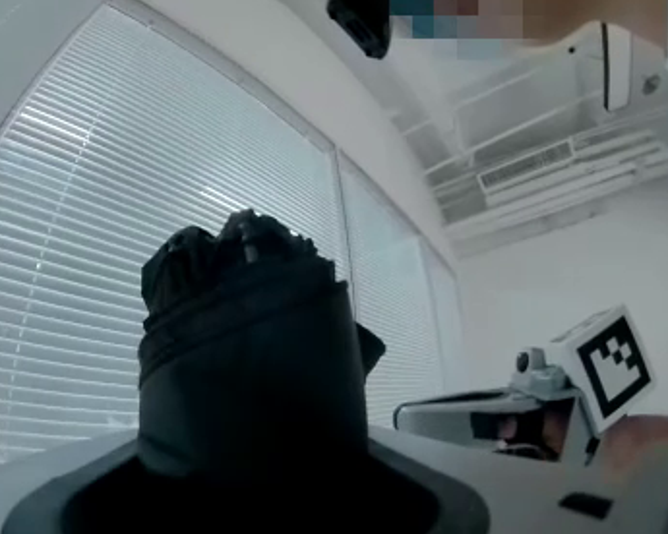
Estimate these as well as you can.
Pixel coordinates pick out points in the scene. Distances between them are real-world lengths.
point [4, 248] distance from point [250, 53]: 1.15 m
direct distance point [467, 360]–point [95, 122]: 3.07 m
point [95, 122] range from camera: 0.45 m
